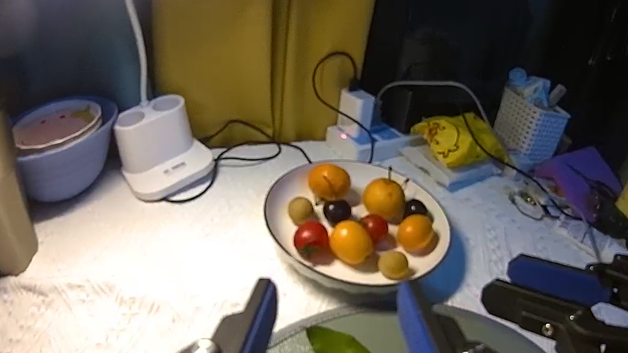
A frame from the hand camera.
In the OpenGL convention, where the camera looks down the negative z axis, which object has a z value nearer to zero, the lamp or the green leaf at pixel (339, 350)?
The green leaf

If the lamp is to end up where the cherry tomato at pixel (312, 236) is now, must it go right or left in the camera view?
Right

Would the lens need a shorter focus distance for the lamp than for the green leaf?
No

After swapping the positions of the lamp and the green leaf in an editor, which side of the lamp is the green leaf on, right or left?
Left

